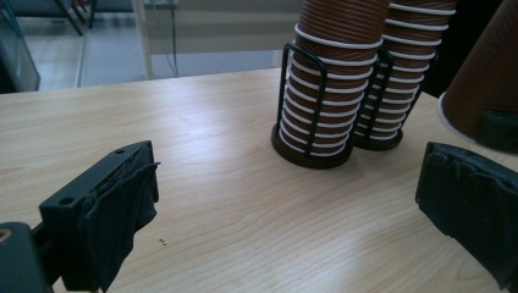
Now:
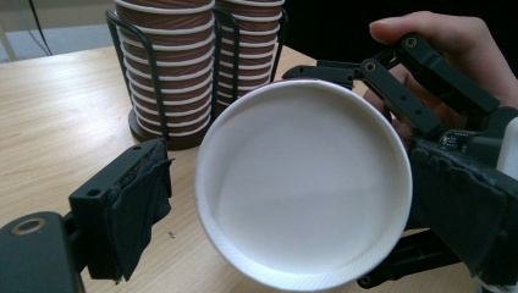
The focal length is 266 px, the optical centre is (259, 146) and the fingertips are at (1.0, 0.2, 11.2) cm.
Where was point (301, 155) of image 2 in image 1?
out of view
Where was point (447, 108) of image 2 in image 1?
out of view
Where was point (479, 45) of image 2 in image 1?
out of view
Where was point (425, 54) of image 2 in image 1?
out of view
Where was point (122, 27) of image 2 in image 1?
[305, 56]
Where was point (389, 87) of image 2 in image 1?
out of view
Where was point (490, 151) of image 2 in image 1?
out of view
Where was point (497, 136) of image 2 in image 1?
out of view
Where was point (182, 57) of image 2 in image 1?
[345, 86]
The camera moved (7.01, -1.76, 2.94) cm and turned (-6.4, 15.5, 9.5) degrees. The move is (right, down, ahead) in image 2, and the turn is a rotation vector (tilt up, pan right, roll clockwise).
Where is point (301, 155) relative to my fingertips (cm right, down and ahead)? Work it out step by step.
Match in image 1: out of view, so can't triangulate
Depth by eye ≈ 9.0 cm
Right of the camera = (x - centre x) · depth / focal length = (301 - 259) · 9.0 / 266 = 1.4 cm
Down from the camera = (y - centre y) · depth / focal length = (155 - 146) · 9.0 / 266 = 0.3 cm
From the fingertips = (right, down, depth) - fingertips = (1.4, 0.3, 9.0) - (1.0, 0.2, 11.2) = (0.4, 0.1, -2.2) cm
Is that point where the fingertips would close? yes
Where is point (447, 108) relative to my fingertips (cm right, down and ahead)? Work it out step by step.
Match in image 1: out of view, so can't triangulate
Depth by eye ≈ 14.8 cm
Right of the camera ≈ 10.6 cm
Down from the camera ≈ -2.2 cm
From the fingertips = (right, down, depth) - fingertips = (10.6, -2.2, 14.8) - (1.0, 0.2, 11.2) = (9.6, -2.4, 3.6) cm
Is that point where the fingertips would close? no
